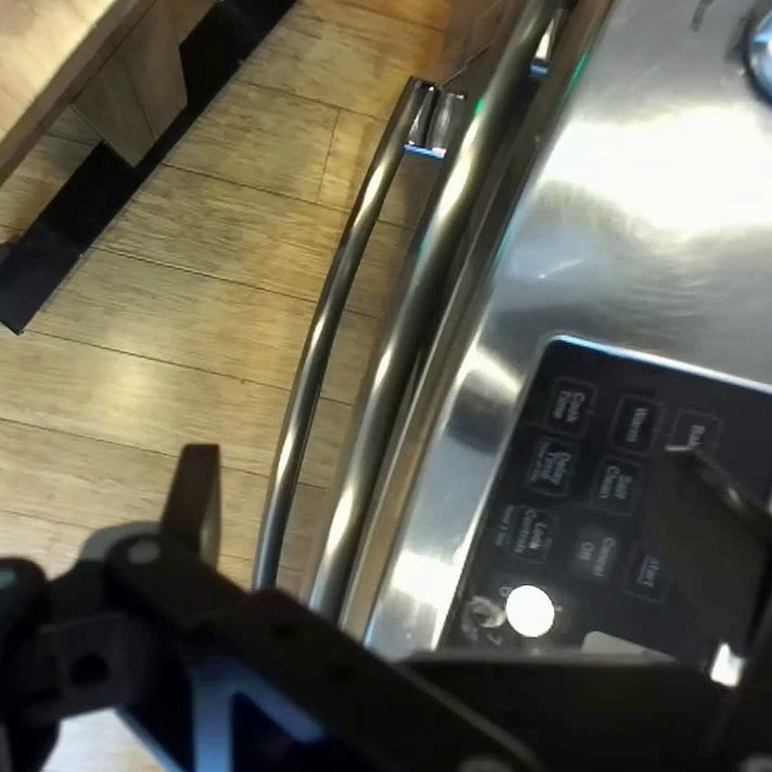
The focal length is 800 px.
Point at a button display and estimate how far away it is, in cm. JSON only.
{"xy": [637, 413], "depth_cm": 28.3}
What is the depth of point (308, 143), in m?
1.12
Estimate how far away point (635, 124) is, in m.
0.28
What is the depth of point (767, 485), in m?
0.27
